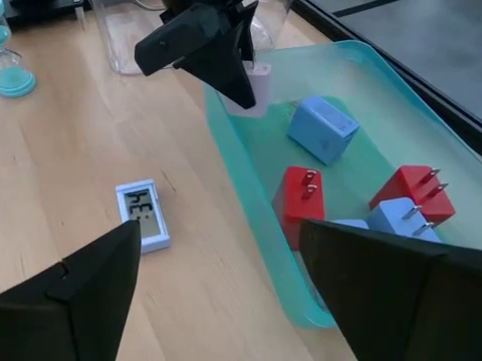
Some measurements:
is it lined up with the small white timer located at (138, 199) within 4.8 centimeters or not
no
how do i move the hand so it points straight at the green tray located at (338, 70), left/right and up/down
(Unit: cm) Positive means left and down.
-15, -4
How far are the gripper fingertips from the red pronged block located at (414, 184) in cm?
22
left shift needed to align gripper with the blue block located at (322, 128)?
no
